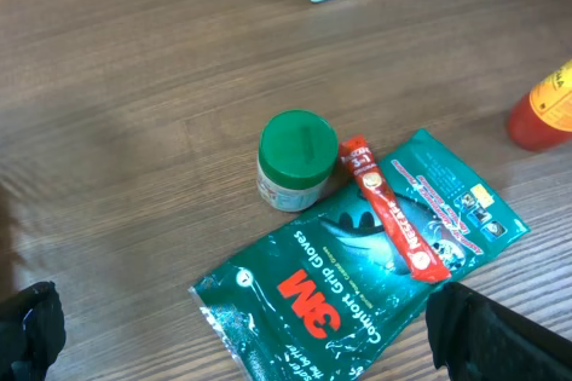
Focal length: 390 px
(1) From the camera's view, to which side is the green pouch displaced from the gripper, right or left?
Solution: Right
(2) If the gripper's shell got scuffed by the green pouch, which side, right or left in the camera's view, would the scuff least likely be on?
Solution: Left
(3) Reading the picture as a north-up map, is the green pouch further north than the green lid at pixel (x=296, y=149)?
Solution: No
